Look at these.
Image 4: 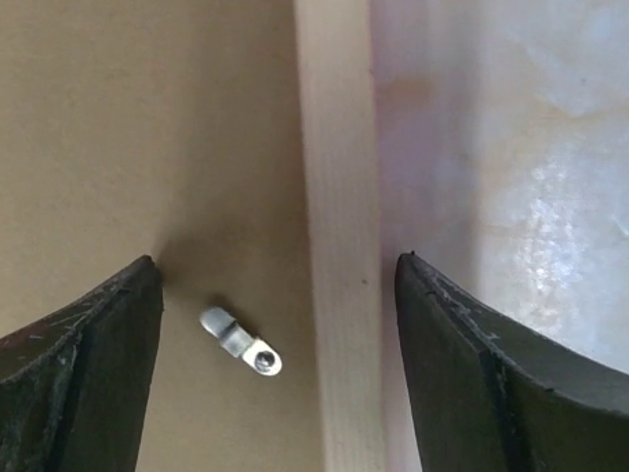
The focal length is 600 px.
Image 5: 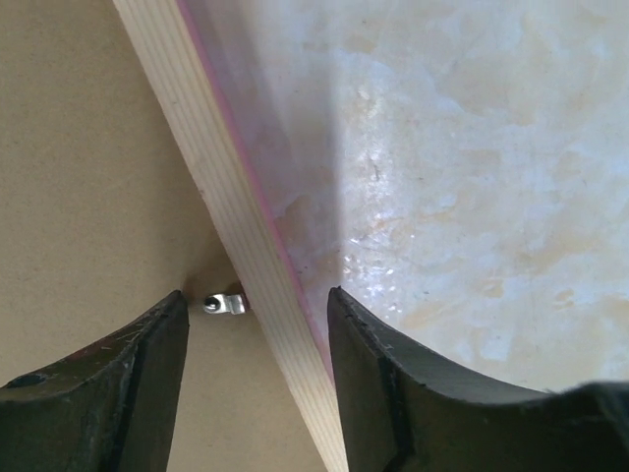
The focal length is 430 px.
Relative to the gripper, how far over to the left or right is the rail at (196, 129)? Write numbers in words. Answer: Left by nineteen millimetres
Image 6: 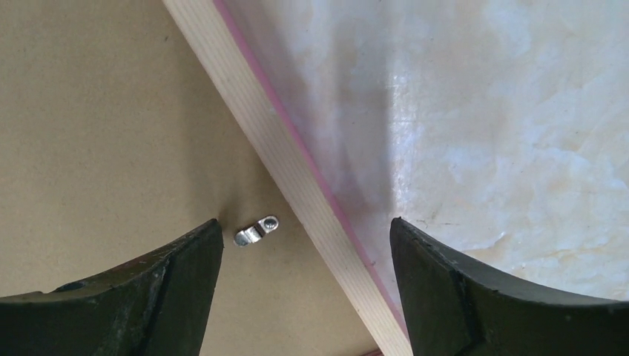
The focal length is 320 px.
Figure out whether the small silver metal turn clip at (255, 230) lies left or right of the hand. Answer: Left
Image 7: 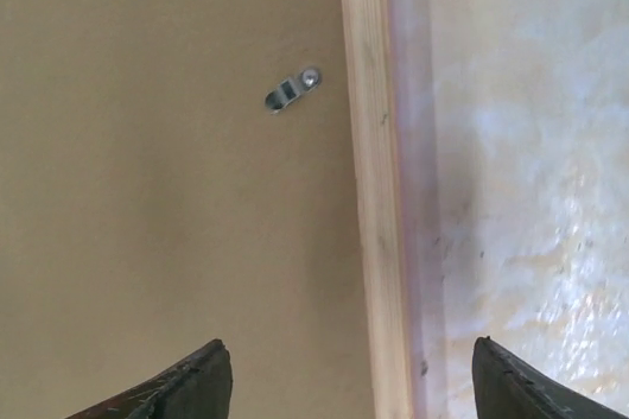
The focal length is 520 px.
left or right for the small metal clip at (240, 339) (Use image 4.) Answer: Left
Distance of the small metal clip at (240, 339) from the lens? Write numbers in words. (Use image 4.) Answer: One hundred sixty-one millimetres
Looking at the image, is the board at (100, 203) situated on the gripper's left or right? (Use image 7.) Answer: Left
